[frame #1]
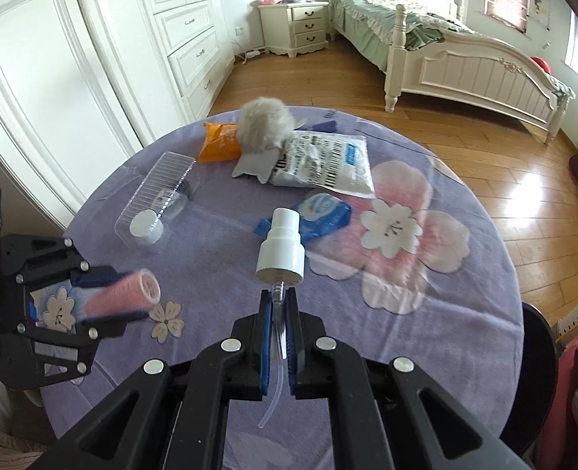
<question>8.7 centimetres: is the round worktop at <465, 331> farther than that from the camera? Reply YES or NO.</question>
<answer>YES</answer>
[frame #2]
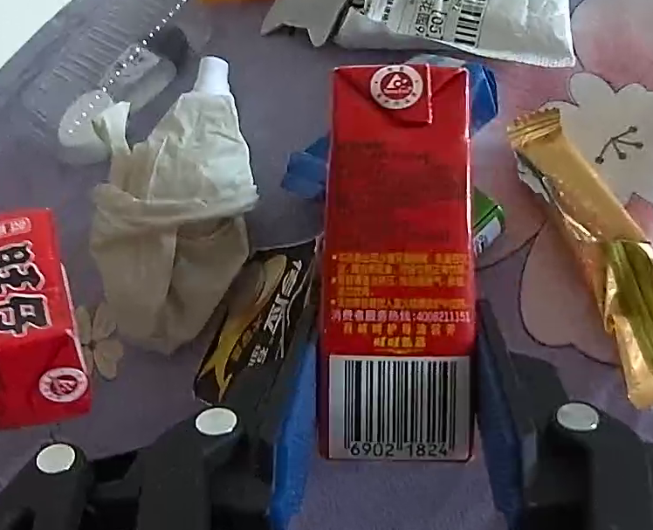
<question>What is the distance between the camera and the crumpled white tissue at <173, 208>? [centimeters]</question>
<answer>I'd say 17.4 centimetres.</answer>
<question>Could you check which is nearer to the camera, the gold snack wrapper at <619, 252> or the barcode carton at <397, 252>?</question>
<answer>the barcode carton</answer>
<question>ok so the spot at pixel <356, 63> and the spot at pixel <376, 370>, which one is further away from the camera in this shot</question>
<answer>The spot at pixel <356, 63>.</answer>
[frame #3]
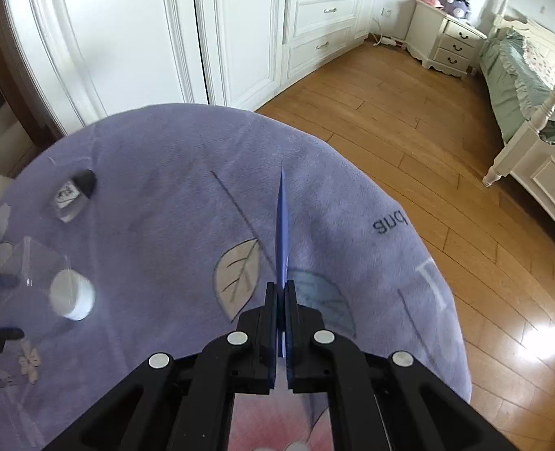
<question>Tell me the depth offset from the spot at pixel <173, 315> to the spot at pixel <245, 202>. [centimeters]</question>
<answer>Roughly 3.0 centimetres farther from the camera.</answer>
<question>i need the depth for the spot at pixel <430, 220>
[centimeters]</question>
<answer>79.8 centimetres or so.</answer>
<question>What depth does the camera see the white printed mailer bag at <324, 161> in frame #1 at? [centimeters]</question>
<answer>Estimated at 23.4 centimetres.</answer>
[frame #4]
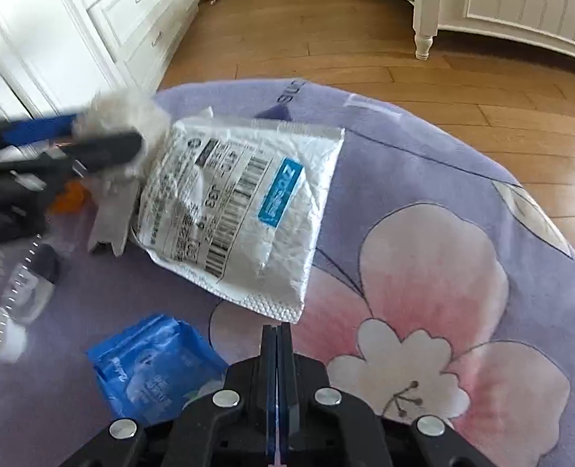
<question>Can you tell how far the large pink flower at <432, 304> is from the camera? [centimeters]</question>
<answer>It's about 12.7 centimetres away.</answer>
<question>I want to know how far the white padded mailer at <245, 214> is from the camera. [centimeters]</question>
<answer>Approximately 13.2 centimetres.</answer>
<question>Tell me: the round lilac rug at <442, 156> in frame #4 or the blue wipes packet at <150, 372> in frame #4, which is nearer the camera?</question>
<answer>Pretty sure it's the blue wipes packet.</answer>
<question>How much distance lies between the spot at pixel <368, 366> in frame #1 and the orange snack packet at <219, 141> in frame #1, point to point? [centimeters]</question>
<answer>Estimated: 26.6 centimetres.</answer>
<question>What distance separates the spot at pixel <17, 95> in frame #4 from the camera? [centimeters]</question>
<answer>47.6 centimetres or so.</answer>
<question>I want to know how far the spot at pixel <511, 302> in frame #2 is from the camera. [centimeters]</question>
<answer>I'd estimate 16.0 centimetres.</answer>
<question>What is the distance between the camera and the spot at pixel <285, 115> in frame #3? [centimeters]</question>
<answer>I'd say 102.3 centimetres.</answer>
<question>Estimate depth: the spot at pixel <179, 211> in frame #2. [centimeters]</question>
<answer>Approximately 17.4 centimetres.</answer>
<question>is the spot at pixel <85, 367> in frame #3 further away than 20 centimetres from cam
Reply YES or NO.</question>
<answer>NO</answer>
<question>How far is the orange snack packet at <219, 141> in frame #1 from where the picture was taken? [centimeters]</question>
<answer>It's roughly 26.4 centimetres from the lens.</answer>
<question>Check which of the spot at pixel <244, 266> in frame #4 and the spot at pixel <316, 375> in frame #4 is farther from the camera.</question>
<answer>The spot at pixel <244, 266> in frame #4 is further away.</answer>
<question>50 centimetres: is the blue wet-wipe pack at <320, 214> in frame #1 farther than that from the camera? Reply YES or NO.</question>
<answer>NO</answer>
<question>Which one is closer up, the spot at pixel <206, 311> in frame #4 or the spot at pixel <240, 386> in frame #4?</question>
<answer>The spot at pixel <240, 386> in frame #4 is nearer.</answer>
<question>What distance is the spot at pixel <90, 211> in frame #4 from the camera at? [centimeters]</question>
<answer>It's roughly 18.2 centimetres from the lens.</answer>
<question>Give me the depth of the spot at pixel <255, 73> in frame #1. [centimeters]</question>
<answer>The spot at pixel <255, 73> in frame #1 sits about 173.8 centimetres away.</answer>
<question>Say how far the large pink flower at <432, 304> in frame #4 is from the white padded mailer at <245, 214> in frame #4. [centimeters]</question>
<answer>Close to 8.7 centimetres.</answer>
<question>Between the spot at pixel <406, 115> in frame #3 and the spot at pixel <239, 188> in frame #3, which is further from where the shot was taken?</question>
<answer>That's the spot at pixel <406, 115> in frame #3.</answer>
